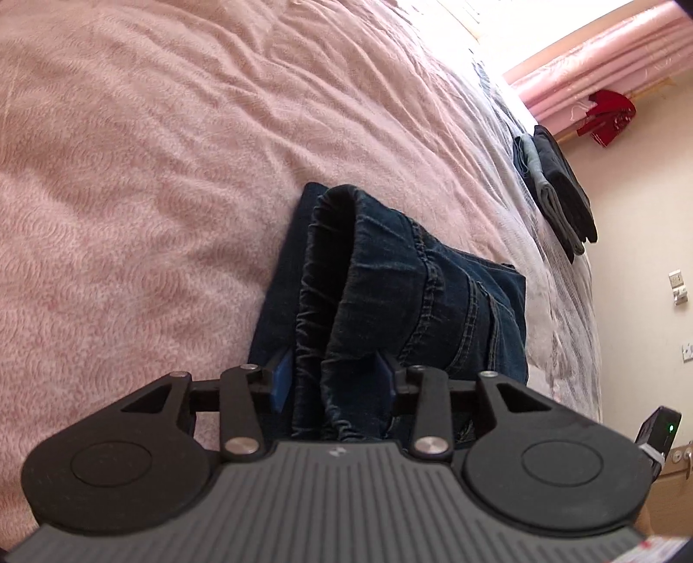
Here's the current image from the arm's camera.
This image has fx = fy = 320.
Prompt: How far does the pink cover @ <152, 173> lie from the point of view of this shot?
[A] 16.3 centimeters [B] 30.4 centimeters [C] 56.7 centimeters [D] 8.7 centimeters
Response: A

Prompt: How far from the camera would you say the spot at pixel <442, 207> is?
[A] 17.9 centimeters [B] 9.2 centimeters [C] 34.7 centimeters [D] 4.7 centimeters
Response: C

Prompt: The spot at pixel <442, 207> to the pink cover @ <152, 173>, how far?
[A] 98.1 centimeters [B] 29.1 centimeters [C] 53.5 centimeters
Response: B

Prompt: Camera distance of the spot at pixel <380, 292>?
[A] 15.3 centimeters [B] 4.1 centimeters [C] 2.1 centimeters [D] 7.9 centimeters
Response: A

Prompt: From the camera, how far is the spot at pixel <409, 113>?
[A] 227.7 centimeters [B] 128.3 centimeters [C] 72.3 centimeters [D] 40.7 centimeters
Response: D

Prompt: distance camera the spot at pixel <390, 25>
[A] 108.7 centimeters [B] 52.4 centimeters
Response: B

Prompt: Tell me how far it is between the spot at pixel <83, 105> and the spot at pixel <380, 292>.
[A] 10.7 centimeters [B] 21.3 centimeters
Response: B

